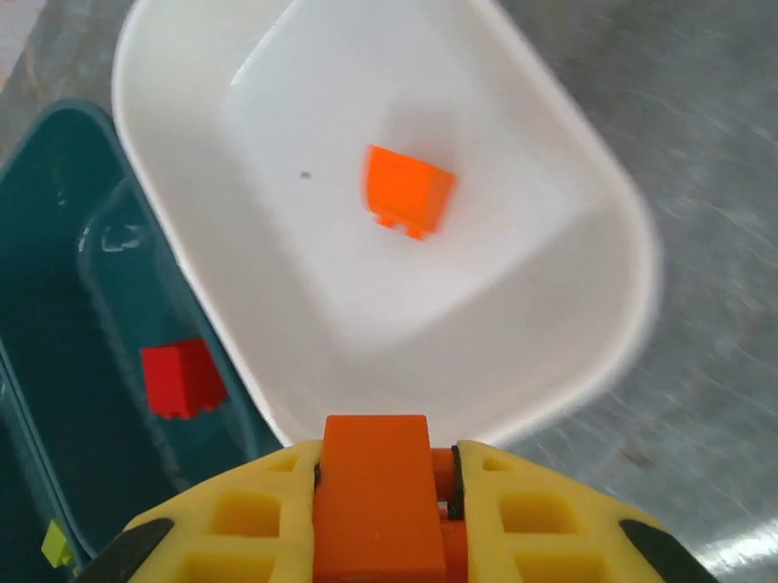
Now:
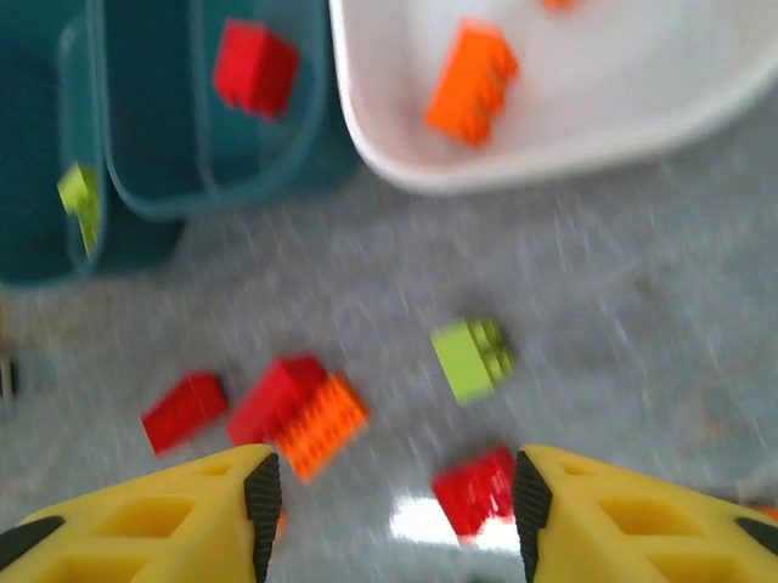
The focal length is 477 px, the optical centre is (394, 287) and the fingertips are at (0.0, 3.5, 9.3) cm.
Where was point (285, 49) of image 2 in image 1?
[201, 351]
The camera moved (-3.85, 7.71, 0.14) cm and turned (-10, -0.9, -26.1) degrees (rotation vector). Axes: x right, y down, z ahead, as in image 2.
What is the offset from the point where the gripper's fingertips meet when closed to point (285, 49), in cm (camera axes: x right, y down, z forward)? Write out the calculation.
In image 1: (201, 351)
Lens distortion: small
Corrected for the turn = (201, 351) rotated by (10, 0.9, 26.1) degrees = (218, 180)
Disparity in y = 180 − 49 = 131 px
Pixels from centre = 180 − 287 = -107 px
Depth = (focal length × move down − pixels from centre × move ahead) ÷ disparity = (477 × 7.71 − (-107) × 0.14) ÷ 131 = (3677.67 − (-14.98)) ÷ 131 = 3692.65 ÷ 131 = 28.2 cm
Right of the camera ≈ -6.5 cm
Down from the camera ≈ -14.3 cm
From the fingertips = (right, down, depth) − fingertips = (-6.5, -14.3, 28.2) − (0.0, 3.5, 9.3) = (-6.5, -17.8, 18.9) cm
Between the fingers? no
